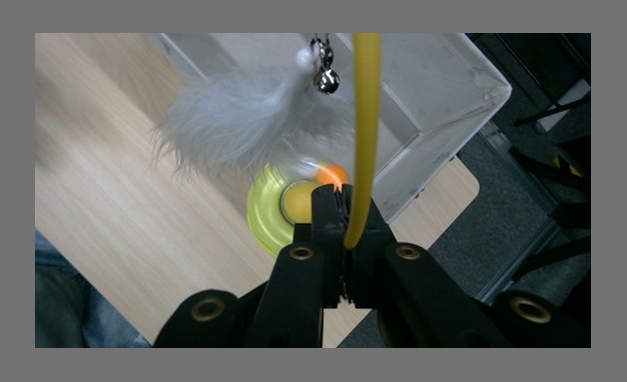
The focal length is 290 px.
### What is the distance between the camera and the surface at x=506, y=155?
Depth: 127.6 cm.

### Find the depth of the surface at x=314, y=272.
6.8 cm.

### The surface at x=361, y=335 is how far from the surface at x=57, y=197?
Estimated: 111.4 cm.

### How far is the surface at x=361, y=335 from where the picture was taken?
It's about 116.9 cm away.

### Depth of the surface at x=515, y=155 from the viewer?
It's about 127.1 cm away.

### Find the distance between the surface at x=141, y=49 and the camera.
That's 46.6 cm.

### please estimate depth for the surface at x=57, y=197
It's 43.3 cm away.

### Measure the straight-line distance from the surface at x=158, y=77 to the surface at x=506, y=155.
Around 138.8 cm, point to point.

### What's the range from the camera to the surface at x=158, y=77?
Maybe 46.7 cm.

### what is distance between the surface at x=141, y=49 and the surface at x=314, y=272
Somewhere around 54.8 cm.

